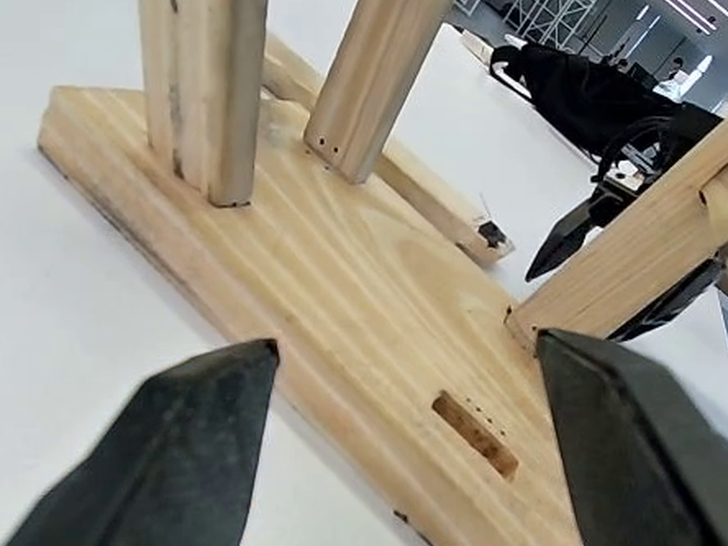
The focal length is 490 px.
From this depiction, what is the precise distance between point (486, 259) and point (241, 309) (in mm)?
214

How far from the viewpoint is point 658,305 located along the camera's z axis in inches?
9.77

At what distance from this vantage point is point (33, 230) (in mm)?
176

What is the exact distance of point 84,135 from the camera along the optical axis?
0.639 feet

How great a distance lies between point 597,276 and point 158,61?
7.86 inches

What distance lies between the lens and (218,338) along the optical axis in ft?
0.60

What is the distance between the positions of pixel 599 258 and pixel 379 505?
152 mm

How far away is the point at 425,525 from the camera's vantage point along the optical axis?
157 mm

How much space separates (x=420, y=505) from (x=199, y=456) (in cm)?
11.3

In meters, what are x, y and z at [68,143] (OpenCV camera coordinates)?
(-0.111, -0.048, 0.199)

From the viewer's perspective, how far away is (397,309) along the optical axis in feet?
0.69

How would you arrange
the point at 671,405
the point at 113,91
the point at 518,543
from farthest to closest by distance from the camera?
the point at 113,91
the point at 518,543
the point at 671,405

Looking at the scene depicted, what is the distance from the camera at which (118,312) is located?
0.555ft

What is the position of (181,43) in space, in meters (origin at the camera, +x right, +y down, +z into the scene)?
(-0.059, -0.073, 0.173)

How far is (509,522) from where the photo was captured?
0.15 metres

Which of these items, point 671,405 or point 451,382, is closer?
point 671,405

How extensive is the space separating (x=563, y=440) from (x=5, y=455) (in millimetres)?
131

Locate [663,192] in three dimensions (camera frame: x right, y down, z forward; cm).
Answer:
(13.0, -3.4, 21.7)

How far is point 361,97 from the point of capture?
0.26m

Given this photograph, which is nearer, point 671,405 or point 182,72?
point 671,405

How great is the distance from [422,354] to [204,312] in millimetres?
85

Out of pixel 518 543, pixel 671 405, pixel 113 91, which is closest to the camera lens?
pixel 671 405

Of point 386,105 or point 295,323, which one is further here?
point 386,105
